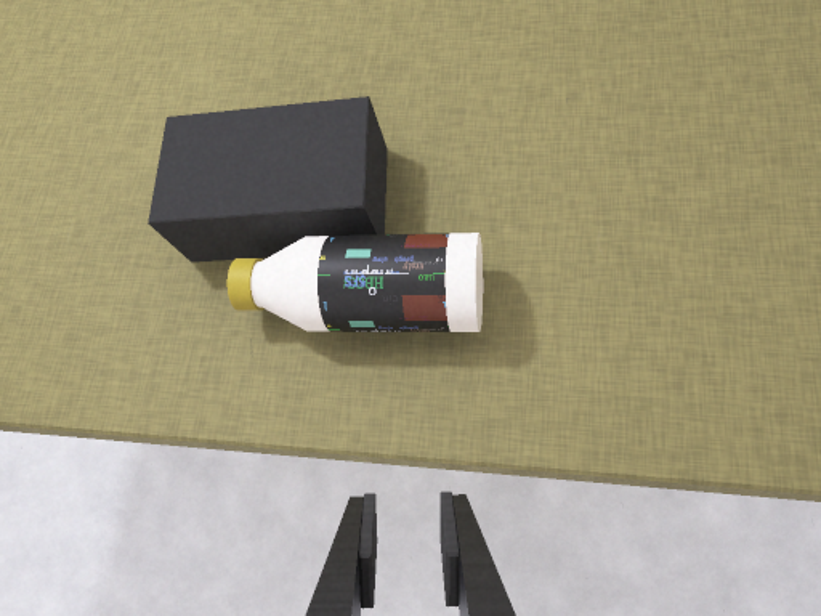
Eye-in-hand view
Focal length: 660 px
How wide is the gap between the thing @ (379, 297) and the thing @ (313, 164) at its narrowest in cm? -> 0.5 cm.
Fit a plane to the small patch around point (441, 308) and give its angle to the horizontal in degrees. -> 53°.
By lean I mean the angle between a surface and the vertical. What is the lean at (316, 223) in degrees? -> 0°.
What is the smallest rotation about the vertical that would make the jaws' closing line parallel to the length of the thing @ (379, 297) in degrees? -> 5°.
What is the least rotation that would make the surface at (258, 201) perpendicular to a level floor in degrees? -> 90°.
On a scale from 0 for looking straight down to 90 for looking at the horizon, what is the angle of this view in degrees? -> 23°.
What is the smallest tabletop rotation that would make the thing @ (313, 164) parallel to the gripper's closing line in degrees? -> 2°.
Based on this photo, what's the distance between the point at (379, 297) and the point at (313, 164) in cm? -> 8.8 cm.
